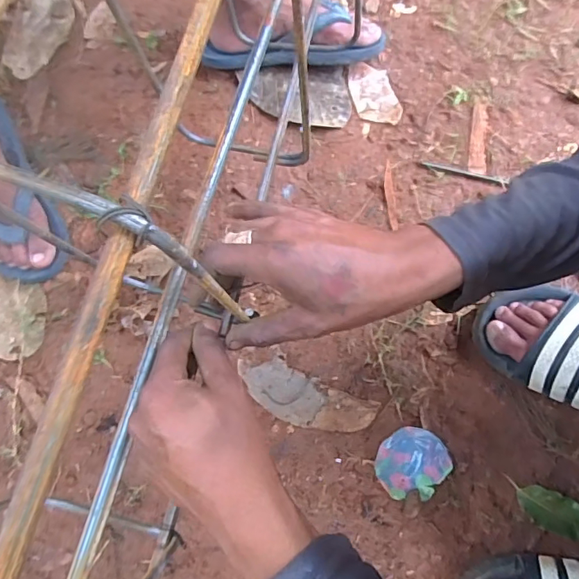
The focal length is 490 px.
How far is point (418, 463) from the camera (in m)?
0.508
